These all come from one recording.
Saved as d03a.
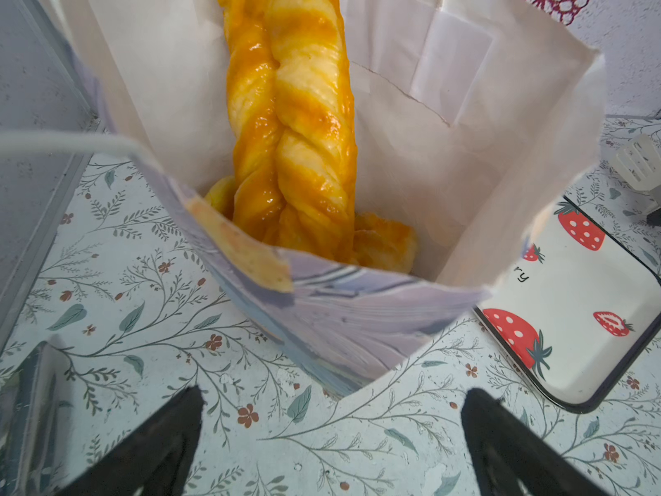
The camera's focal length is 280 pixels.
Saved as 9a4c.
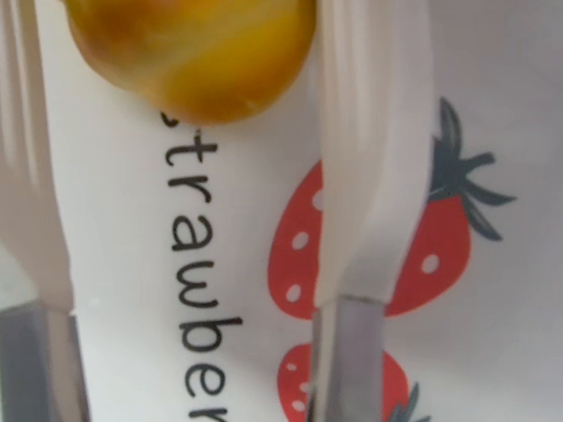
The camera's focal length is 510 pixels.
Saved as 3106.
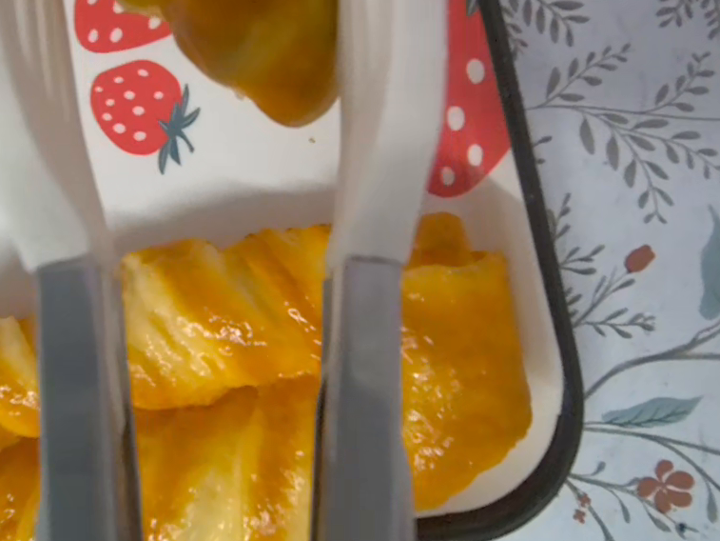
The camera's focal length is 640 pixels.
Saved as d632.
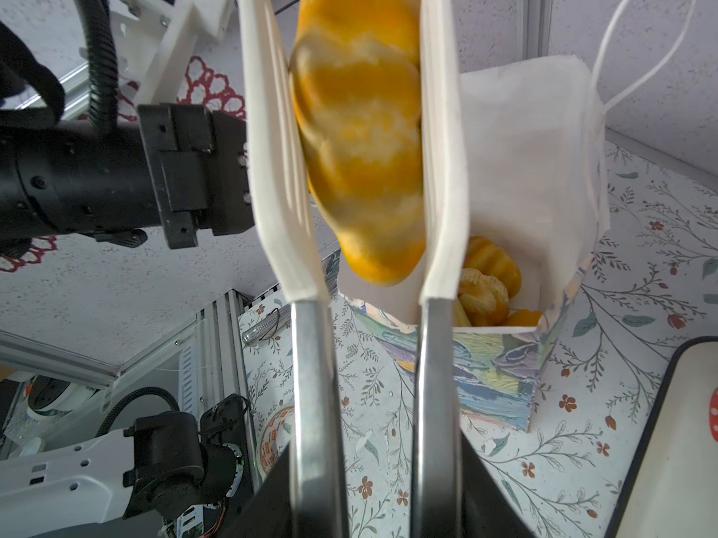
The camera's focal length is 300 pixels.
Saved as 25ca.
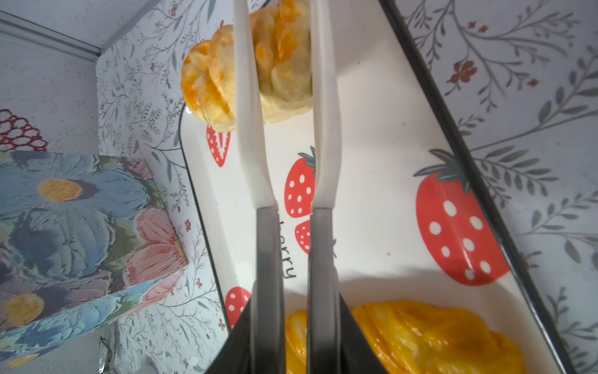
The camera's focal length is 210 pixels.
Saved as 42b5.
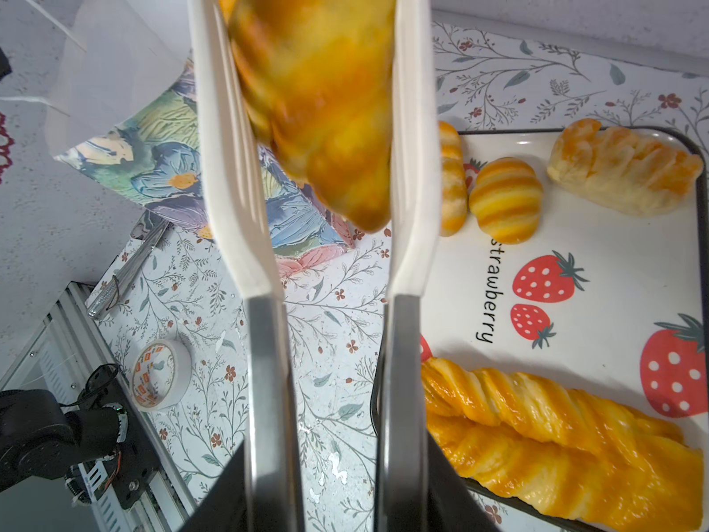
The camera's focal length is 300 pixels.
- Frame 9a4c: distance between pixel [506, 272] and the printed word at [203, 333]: 8 centimetres.
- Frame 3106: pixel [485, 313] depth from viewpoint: 19 centimetres.
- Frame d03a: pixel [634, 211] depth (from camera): 44 centimetres.
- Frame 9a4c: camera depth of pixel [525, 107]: 14 centimetres.
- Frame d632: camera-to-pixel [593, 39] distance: 44 centimetres.
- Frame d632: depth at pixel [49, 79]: 15 centimetres.
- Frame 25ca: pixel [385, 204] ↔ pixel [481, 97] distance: 8 centimetres.
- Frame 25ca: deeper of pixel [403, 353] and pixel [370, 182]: Pixel [370, 182].
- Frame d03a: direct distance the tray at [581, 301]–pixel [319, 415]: 35 centimetres.
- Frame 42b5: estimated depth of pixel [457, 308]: 33 centimetres.
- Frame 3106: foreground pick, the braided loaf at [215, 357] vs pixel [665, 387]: The braided loaf at [215, 357].
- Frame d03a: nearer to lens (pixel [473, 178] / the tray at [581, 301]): Pixel [473, 178].
